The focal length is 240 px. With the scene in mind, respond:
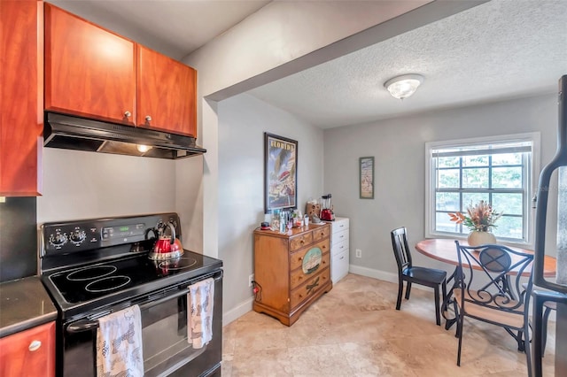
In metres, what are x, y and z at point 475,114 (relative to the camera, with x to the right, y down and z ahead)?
(2.34, -0.90, 2.91)

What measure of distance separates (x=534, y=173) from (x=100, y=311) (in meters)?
3.91

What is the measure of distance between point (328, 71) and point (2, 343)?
8.01ft

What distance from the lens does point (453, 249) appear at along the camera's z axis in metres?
2.48

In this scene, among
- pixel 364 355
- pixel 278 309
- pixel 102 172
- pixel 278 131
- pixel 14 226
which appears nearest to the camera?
pixel 14 226

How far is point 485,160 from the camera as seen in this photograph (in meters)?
2.92

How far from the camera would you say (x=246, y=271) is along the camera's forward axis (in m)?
2.63

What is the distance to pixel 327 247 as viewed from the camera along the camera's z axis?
3.12m

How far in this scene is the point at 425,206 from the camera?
321cm

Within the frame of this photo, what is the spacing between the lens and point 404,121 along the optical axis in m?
3.38

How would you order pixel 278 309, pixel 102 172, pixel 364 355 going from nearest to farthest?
pixel 102 172
pixel 364 355
pixel 278 309

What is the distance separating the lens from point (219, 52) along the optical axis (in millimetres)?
1663

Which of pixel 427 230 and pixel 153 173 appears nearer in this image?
pixel 153 173

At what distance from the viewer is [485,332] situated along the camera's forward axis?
2273mm

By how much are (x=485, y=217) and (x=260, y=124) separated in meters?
2.51

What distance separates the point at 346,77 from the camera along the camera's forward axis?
86.7 inches

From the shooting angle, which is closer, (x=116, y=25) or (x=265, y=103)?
(x=116, y=25)

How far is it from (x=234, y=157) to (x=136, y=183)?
0.95 meters

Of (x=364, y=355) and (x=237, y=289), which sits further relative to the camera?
(x=237, y=289)

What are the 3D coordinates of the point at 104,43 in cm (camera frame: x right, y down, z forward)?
(-97, -79, 131)

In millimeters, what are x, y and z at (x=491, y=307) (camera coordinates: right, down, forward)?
(1651, 947, 1901)

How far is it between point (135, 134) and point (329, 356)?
2190mm

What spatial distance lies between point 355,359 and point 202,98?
93.8 inches
